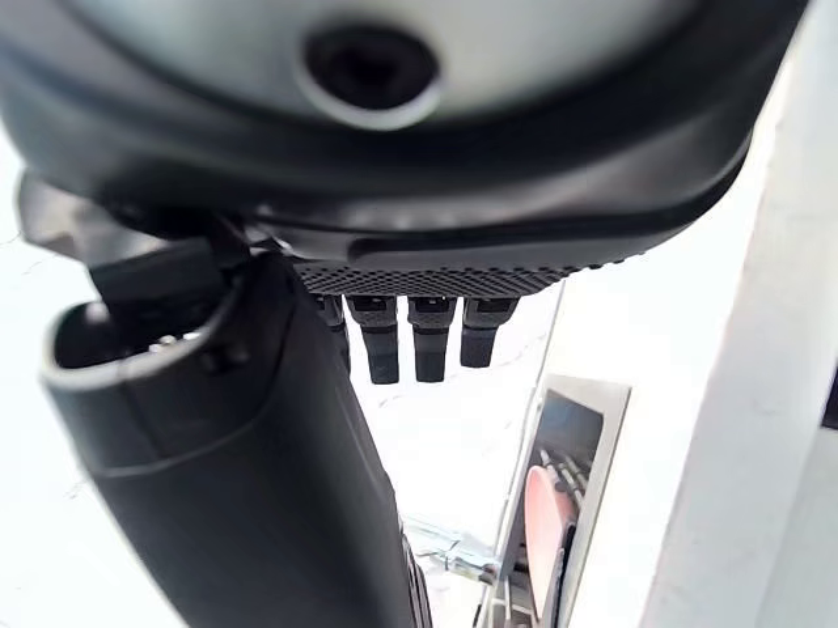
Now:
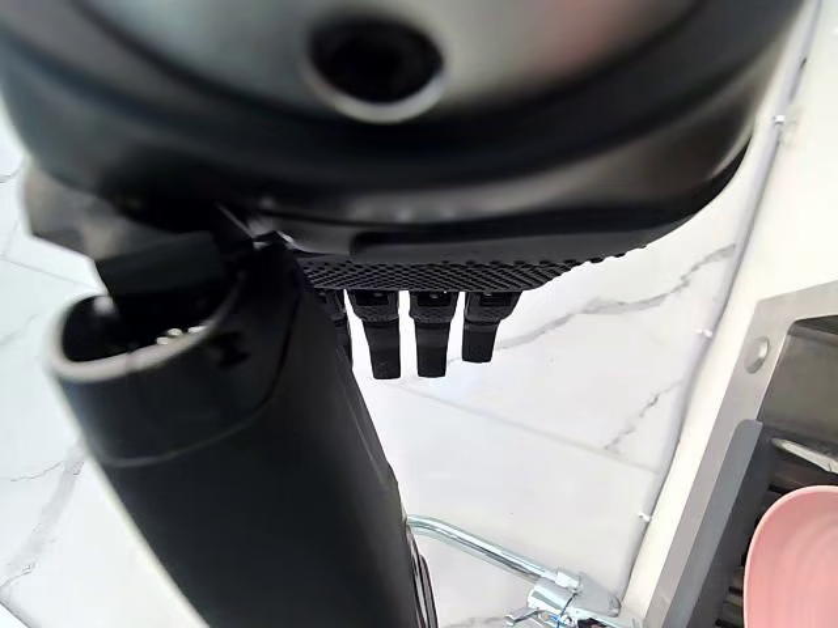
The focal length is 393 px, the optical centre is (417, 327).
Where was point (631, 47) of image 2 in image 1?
on the gripper
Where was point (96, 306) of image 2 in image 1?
on the gripper
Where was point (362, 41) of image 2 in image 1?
on the gripper
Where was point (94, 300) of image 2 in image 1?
on the gripper
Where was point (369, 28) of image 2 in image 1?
on the gripper
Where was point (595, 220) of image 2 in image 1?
on the gripper
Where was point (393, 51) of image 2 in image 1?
on the gripper
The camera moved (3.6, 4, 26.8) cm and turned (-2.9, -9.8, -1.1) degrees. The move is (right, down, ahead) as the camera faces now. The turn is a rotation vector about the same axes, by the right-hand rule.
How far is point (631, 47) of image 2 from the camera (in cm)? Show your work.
Same point in image 1: it moves with the camera, so can't triangulate
Depth ≈ 4.1 cm
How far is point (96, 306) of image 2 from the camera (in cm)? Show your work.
Same point in image 1: it moves with the camera, so can't triangulate
Depth ≈ 5.3 cm
